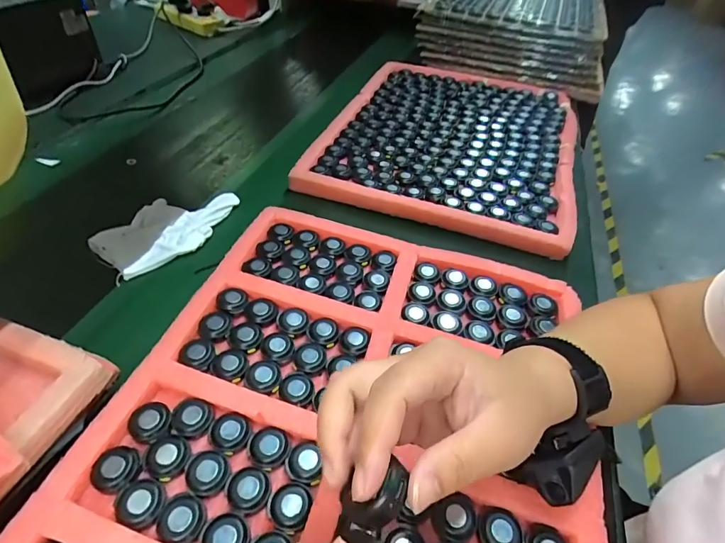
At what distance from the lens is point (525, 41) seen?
85.8cm

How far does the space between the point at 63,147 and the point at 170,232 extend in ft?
1.08

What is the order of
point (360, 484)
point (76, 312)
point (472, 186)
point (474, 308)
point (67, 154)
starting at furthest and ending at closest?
point (76, 312), point (67, 154), point (472, 186), point (474, 308), point (360, 484)

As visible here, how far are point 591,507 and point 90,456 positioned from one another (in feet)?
1.15

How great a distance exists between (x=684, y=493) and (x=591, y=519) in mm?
59

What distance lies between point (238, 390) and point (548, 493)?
231 mm

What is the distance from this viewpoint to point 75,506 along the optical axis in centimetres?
26.0

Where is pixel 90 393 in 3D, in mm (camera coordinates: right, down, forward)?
(-195, 87, 291)

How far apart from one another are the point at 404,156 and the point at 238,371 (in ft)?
1.39

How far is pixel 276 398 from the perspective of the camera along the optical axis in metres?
0.32

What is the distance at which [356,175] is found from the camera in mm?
578

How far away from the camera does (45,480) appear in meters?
0.27

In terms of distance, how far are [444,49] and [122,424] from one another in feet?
3.06

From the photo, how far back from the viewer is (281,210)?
0.48 metres

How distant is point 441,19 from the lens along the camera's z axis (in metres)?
0.89

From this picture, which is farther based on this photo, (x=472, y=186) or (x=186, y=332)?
(x=472, y=186)

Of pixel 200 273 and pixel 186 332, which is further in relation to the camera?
pixel 200 273

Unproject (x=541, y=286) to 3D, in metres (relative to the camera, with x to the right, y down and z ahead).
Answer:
(0.189, 0.015, 0.428)

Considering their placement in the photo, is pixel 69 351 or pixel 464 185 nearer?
pixel 69 351

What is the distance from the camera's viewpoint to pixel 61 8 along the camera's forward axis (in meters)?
0.75

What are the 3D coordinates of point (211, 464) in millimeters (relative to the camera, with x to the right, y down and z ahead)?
(-106, 135, 284)

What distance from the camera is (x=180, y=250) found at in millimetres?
475

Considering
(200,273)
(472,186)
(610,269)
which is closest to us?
(200,273)
